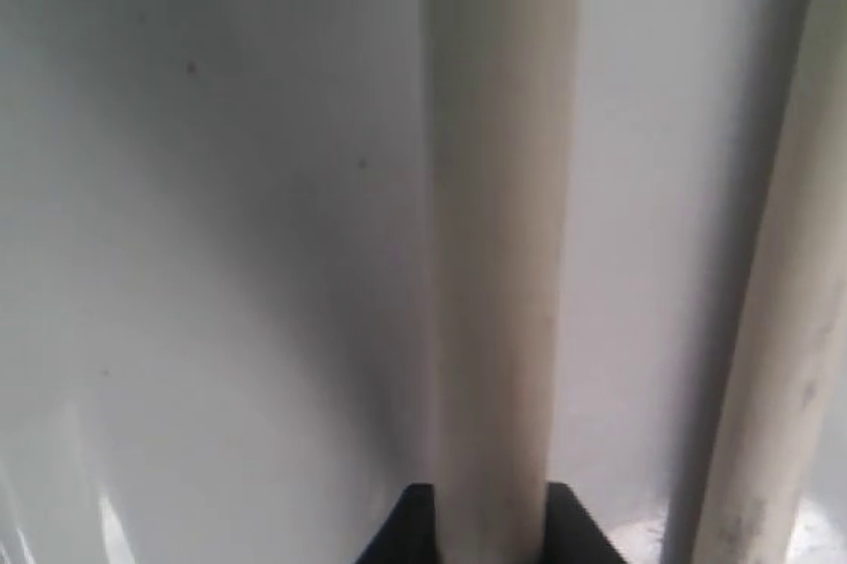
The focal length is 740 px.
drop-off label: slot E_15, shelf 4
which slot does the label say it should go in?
slot E_15

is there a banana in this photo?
no, there's no banana

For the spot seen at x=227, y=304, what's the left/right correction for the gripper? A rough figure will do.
Left 4 cm.

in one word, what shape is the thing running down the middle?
rod

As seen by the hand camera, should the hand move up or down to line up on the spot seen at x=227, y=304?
Up.

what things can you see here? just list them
two long pale rods, a shiny white surface, black gripper tips

